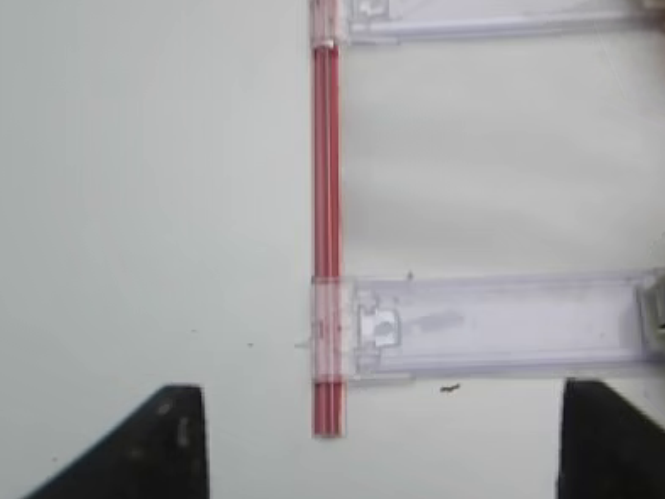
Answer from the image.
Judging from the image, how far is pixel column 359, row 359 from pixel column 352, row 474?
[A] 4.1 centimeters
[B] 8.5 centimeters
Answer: [A]
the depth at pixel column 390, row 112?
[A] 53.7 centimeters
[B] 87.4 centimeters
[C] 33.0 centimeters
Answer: [C]
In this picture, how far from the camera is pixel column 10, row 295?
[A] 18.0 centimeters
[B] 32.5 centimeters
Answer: [B]
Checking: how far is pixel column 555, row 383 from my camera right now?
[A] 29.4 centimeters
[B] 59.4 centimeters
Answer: [A]
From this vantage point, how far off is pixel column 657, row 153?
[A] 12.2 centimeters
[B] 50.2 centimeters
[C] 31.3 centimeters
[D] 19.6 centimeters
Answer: [C]
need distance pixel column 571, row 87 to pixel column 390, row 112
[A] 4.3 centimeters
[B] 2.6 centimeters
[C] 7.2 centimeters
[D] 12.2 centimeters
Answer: [C]
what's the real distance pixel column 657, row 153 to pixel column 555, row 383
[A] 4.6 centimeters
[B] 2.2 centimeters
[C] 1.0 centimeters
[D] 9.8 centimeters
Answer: [D]
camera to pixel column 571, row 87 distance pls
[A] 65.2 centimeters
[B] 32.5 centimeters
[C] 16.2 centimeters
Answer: [B]
